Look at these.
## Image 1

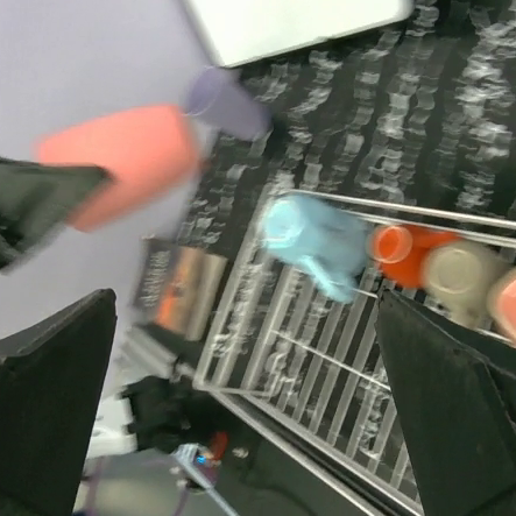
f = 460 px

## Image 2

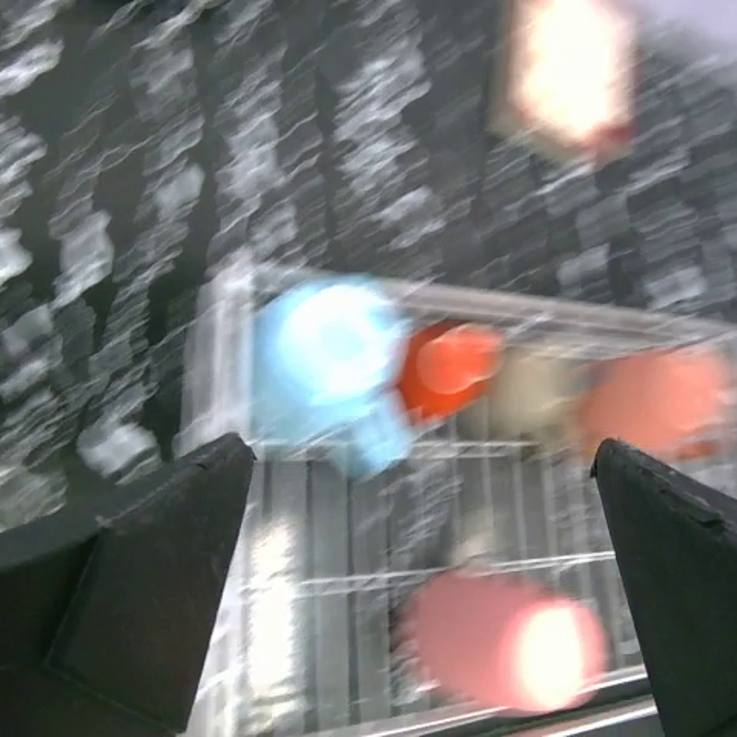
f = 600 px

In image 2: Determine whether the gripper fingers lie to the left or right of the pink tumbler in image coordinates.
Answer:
left
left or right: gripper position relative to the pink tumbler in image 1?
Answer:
right
